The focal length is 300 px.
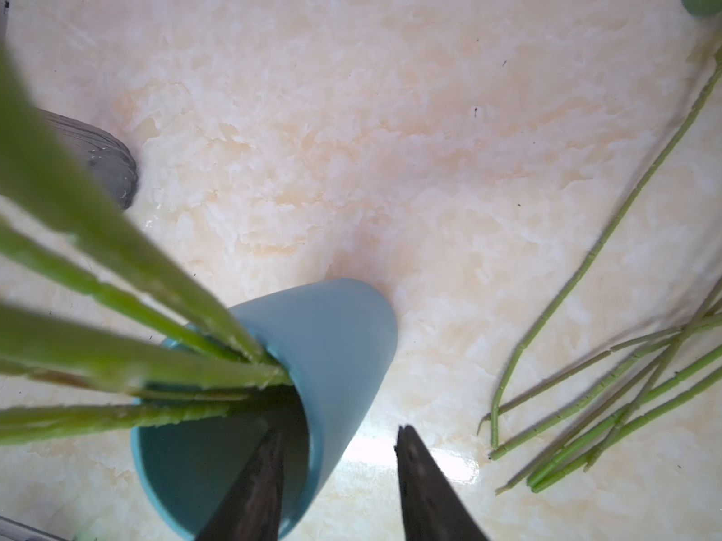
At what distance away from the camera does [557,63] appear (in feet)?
0.95

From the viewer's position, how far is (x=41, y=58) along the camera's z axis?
385 millimetres

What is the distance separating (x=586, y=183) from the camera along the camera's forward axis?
0.922 feet

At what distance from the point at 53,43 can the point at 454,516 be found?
0.64 m

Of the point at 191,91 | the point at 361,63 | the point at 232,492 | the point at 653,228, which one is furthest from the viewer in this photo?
the point at 191,91

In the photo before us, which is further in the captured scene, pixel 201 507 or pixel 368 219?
pixel 368 219

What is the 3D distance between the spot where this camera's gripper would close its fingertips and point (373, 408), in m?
0.22

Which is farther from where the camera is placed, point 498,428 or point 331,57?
point 331,57

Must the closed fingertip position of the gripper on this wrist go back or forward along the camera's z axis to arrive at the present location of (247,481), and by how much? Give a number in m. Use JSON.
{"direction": "back", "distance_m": 0.025}

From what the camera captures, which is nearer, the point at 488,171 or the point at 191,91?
the point at 488,171

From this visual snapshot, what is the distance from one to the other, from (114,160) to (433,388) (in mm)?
406

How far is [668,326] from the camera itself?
0.27 meters

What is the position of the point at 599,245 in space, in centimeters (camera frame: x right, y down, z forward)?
(20.0, -2.0, 27.4)

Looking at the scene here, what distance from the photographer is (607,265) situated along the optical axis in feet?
0.91

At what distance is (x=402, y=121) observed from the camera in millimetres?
307

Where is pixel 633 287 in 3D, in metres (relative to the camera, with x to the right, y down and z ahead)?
(0.227, 0.013, 0.273)

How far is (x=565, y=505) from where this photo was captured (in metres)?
0.27

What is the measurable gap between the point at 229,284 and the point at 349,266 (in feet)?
0.46

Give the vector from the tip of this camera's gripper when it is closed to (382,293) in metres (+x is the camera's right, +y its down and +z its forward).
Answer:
(0.028, -0.029, 0.209)

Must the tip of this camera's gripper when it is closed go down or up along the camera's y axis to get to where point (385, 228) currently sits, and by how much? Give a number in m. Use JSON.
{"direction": "up", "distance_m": 0.090}

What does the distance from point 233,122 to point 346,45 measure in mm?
146

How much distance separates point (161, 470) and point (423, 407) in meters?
0.24

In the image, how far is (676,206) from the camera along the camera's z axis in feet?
0.89

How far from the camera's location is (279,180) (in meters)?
0.32

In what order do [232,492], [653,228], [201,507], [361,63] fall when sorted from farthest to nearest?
[361,63] → [653,228] → [201,507] → [232,492]

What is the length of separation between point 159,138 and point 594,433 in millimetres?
519

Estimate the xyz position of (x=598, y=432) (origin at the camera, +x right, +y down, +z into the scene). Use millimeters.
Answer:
(188, 122, 258)
